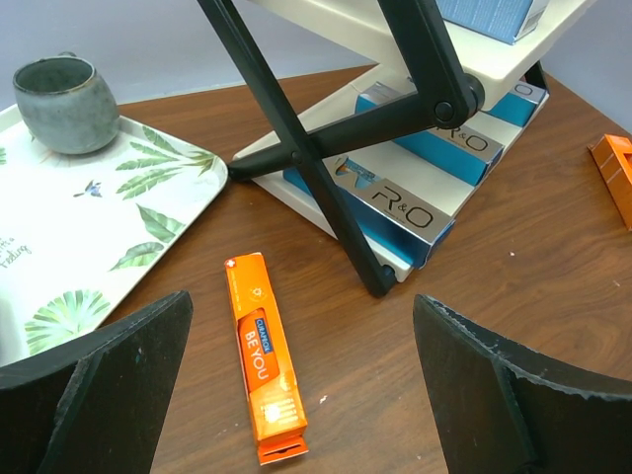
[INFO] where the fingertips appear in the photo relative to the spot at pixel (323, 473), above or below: above
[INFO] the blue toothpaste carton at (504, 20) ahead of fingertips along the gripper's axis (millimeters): 183
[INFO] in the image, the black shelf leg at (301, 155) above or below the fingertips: above
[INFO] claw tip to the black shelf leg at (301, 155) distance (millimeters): 207
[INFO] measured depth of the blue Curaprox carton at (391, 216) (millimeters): 368
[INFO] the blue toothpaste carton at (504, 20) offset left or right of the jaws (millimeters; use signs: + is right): 124
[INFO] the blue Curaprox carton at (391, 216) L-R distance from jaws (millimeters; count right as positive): 75
